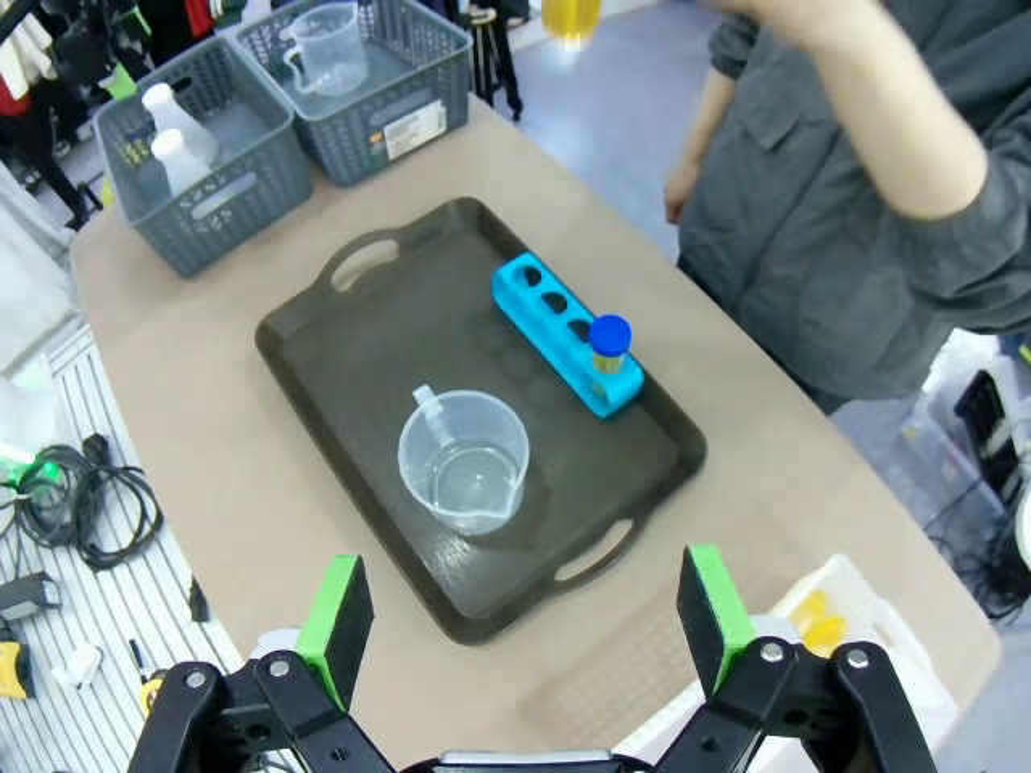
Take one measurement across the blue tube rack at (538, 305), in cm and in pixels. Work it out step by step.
Actual size ≈ 17.5 cm
Edges: (505, 265), (627, 402)
Apparent size = √((627 − 505)² + (402 − 265)²) = 183 px
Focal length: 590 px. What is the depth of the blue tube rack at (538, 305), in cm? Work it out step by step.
Depth = focal length × actual size / apparent size = 590 × 17.5 / 183 = 56.4 cm
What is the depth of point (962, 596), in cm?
46.5
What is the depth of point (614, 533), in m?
0.51
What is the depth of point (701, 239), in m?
0.68
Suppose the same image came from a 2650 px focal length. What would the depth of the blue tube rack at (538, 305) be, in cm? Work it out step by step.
Depth = focal length × actual size / apparent size = 2650 × 17.5 / 183 = 253.4 cm
